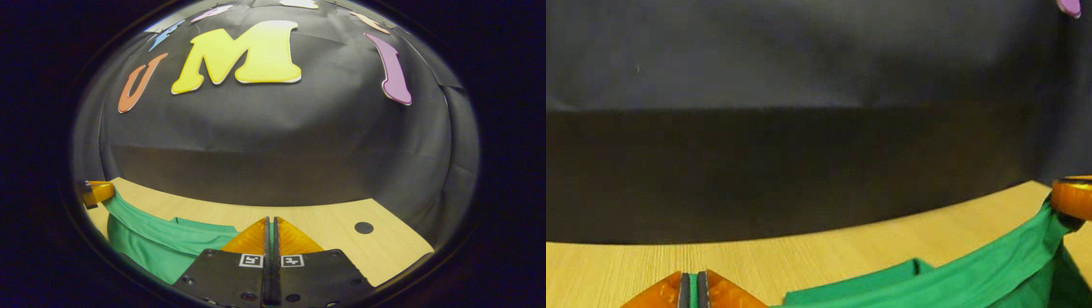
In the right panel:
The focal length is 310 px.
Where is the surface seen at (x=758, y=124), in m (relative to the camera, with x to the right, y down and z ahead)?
(-0.051, -0.028, 0.261)

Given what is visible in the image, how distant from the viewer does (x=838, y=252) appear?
1.042 ft

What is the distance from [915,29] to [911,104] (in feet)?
0.309

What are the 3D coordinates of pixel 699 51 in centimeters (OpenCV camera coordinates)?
(-9.2, -9.3, 21.9)

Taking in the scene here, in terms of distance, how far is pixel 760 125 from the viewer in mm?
262

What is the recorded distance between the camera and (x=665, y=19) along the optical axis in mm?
199

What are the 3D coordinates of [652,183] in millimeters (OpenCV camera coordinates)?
(-140, 32, 237)

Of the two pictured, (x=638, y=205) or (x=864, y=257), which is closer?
(x=638, y=205)

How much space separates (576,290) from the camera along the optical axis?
18.2 centimetres

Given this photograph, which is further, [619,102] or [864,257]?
[864,257]

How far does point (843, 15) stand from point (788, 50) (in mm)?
71

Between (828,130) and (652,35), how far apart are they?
0.186m

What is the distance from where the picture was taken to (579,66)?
0.175 metres

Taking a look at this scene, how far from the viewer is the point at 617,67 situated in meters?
0.191

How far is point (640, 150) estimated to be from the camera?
0.729 feet

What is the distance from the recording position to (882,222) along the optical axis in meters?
0.382

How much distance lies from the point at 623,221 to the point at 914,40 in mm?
366

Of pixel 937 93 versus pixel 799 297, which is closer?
pixel 799 297

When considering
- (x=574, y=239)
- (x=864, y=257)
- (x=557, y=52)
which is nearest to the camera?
(x=557, y=52)

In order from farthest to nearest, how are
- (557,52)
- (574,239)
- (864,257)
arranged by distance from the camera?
(864,257), (574,239), (557,52)

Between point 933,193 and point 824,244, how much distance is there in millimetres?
184

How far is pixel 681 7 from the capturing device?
7.94 inches

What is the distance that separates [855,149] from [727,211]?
0.145m
